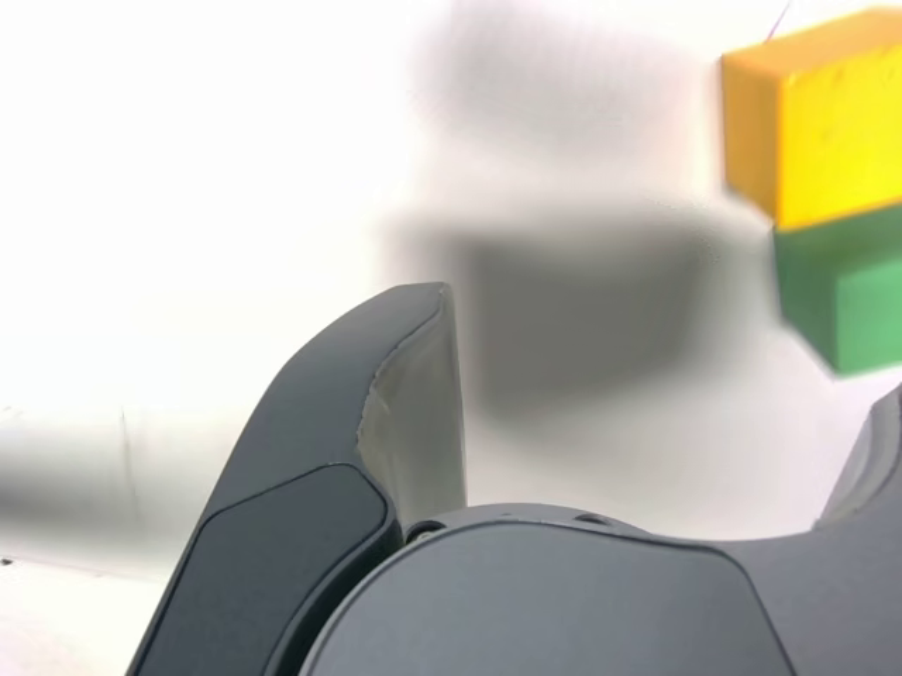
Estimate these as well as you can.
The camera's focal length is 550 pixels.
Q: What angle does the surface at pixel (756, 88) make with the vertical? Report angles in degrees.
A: About 1°
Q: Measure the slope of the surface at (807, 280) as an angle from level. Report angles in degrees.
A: About 89°
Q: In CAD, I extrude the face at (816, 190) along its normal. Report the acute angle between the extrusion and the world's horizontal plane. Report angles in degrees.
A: About 88°
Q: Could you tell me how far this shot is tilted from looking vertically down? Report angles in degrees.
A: About 34°
